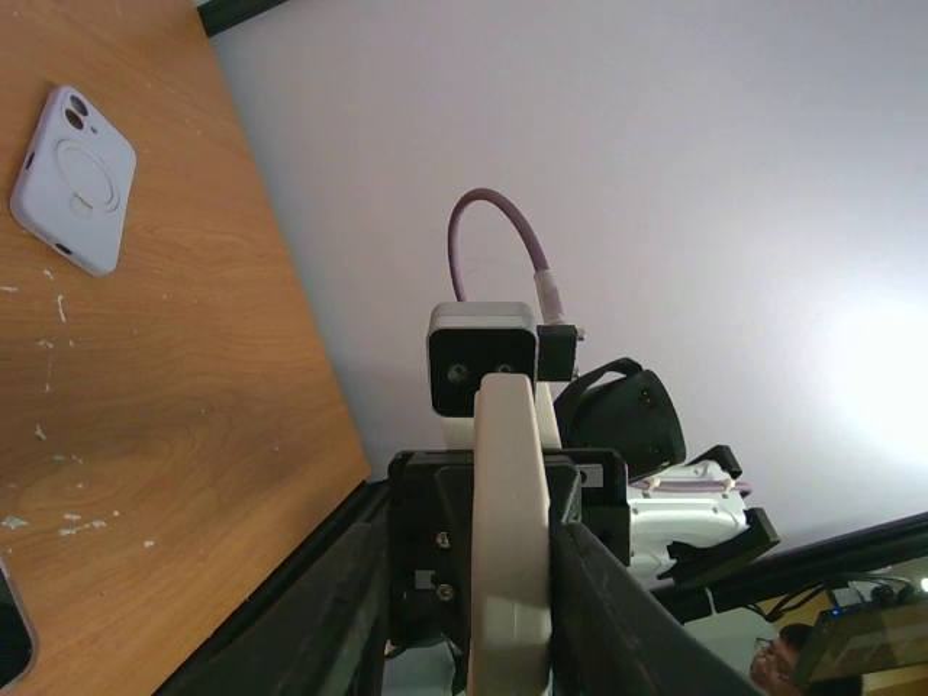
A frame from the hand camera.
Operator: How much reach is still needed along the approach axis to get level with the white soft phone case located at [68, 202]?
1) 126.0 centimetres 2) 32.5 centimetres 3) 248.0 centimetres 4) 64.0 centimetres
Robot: 2)
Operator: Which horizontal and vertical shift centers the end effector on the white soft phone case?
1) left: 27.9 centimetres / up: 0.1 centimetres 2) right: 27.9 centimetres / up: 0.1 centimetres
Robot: 1)
